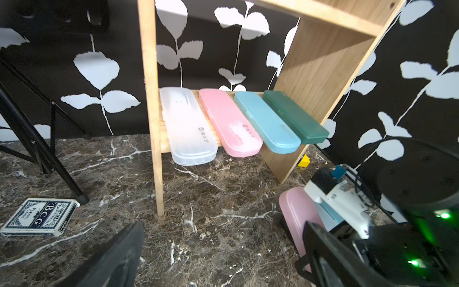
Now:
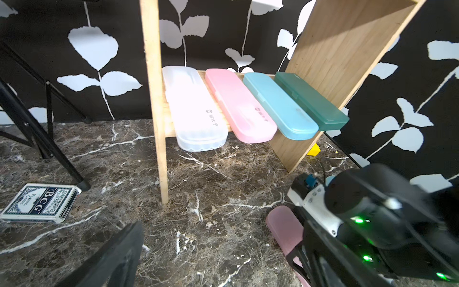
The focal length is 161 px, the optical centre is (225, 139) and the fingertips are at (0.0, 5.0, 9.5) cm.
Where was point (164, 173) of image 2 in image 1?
[160, 186]
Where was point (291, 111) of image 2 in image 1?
[276, 127]
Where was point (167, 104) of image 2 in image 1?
[163, 122]
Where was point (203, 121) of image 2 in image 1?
[196, 138]
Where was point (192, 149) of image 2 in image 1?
[185, 163]
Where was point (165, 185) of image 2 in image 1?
[160, 198]
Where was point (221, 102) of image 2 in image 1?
[213, 120]
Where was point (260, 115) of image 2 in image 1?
[248, 131]
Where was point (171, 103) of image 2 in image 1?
[166, 122]
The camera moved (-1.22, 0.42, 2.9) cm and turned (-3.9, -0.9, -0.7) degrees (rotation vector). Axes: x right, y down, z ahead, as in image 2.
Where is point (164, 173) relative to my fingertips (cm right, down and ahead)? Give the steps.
Match in image 1: (160, 186)
Lens distortion: small
Without the rotation = (160, 186) rotated by (3.9, 0.9, 0.7) degrees = (164, 173)
Shift in x = 164 − 164 = 0 px, too small to triangulate
Estimated depth ≈ 29.7 cm
Right of the camera ≈ -11.2 cm
Down from the camera ≈ 5.9 cm
From the fingertips = (right, down, depth) − fingertips = (-11.2, 5.9, 29.7) − (0.0, 5.0, 9.5) = (-11.2, 0.9, 20.2) cm
Would the fingertips close on that exact spot? no
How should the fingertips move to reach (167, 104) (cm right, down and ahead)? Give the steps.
Match in image 1: (163, 122)
Lens distortion: small
Without the rotation = (163, 122) rotated by (3.9, 0.9, 0.7) degrees = (166, 110)
Shift in y = 110 − 104 = 6 px, too small to triangulate
Estimated depth ≈ 26.4 cm
Right of the camera ≈ -9.5 cm
Down from the camera ≈ -5.4 cm
From the fingertips = (right, down, depth) − fingertips = (-9.5, -5.4, 26.4) − (0.0, 5.0, 9.5) = (-9.5, -10.4, 16.9) cm
Would the fingertips close on that exact spot? no
